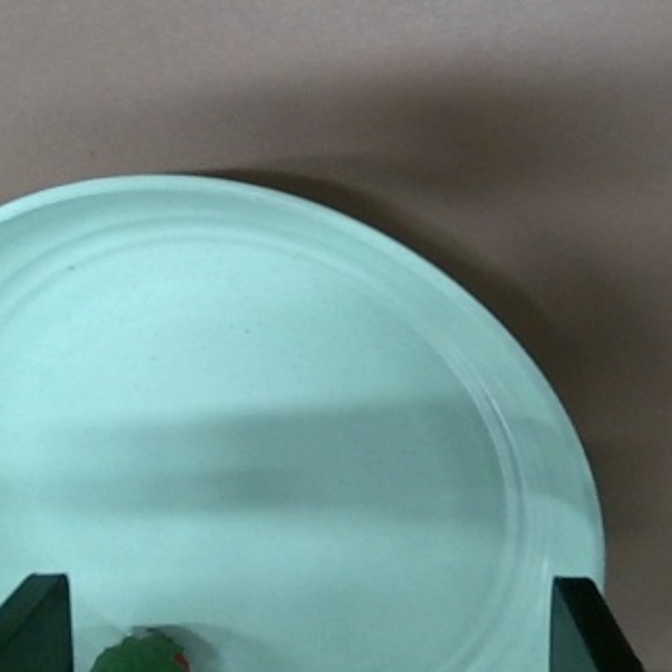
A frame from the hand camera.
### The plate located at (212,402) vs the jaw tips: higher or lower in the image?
The plate located at (212,402) is higher in the image.

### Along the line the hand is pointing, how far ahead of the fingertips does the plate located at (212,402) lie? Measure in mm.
The plate located at (212,402): 51mm.

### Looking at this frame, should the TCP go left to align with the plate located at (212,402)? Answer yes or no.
yes

